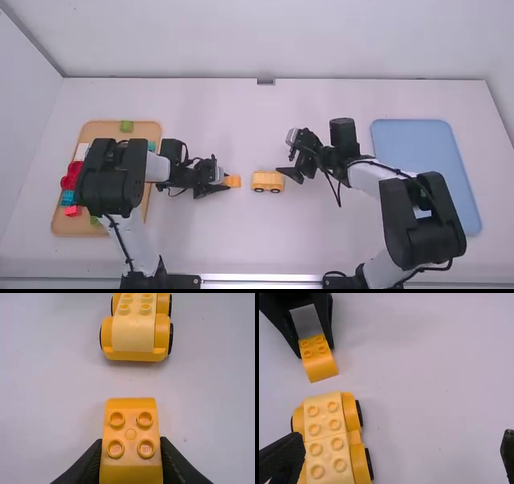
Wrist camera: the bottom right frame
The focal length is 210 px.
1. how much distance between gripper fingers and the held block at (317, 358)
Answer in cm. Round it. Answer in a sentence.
Measured from the fingertips, the held block at (317, 358) is 17 centimeters away.
